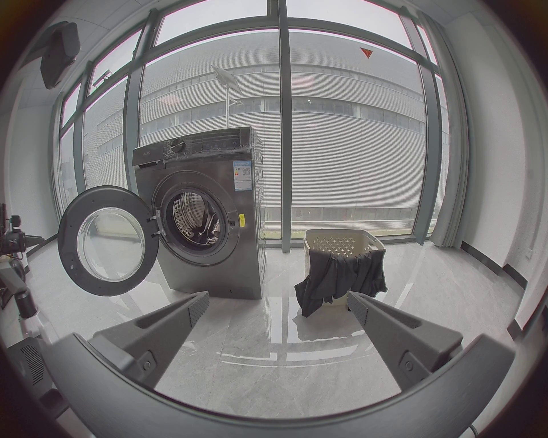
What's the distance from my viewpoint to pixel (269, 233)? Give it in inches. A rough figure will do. approximately 52 in
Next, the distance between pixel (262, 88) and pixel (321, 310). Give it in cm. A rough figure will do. approximately 155 cm
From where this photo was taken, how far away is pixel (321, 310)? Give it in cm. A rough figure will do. approximately 67 cm
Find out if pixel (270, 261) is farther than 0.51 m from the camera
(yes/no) yes
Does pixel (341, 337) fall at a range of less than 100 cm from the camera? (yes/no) yes
